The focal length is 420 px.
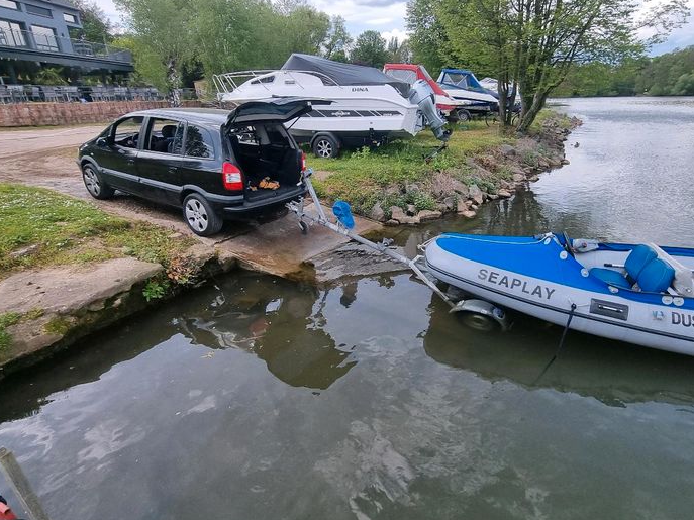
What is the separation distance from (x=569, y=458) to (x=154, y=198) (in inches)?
287

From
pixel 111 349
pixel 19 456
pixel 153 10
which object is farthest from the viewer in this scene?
pixel 153 10

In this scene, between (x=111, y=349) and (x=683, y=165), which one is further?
(x=683, y=165)

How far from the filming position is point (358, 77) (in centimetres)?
1193

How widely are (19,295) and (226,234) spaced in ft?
9.44

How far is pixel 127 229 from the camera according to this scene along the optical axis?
726 cm

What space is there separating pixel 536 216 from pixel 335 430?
8.92m

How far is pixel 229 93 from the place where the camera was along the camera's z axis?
13647 mm

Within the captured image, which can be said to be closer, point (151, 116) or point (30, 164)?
point (151, 116)

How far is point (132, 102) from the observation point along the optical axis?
27.4 m

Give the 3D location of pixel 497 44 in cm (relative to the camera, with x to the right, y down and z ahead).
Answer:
(659, -937, 1757)

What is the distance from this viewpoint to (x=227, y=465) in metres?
3.67

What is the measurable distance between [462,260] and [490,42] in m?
16.0

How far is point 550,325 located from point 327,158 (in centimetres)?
855

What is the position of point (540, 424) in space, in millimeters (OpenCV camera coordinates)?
(1876, 1583, 3950)

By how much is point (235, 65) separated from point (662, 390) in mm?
32067

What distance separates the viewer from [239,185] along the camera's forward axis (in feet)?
21.6

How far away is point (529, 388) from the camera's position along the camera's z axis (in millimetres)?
4450

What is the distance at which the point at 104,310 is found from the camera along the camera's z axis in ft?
17.9

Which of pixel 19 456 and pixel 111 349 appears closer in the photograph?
pixel 19 456

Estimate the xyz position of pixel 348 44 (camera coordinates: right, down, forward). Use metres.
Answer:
(0.33, -26.34, 51.36)

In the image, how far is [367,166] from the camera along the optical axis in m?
10.8

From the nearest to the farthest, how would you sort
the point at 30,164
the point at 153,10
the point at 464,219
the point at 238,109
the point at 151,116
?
the point at 238,109 < the point at 151,116 < the point at 464,219 < the point at 30,164 < the point at 153,10
